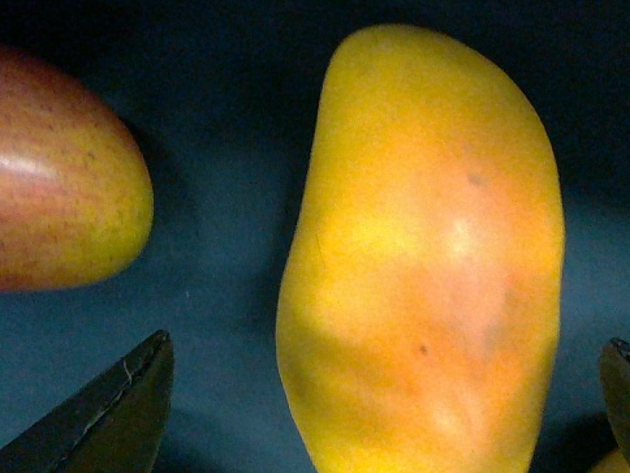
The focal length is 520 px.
The gripper tips — how far from the mango at (421, 245)?
Answer:
My estimate: 2.2 cm.
